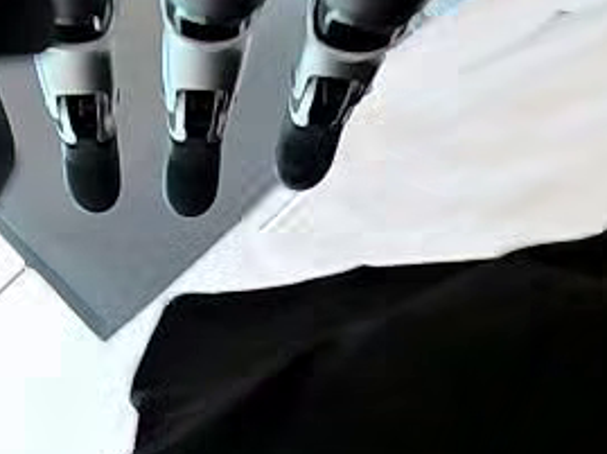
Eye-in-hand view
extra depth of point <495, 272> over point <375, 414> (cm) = 3
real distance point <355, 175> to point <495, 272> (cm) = 39
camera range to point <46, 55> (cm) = 15
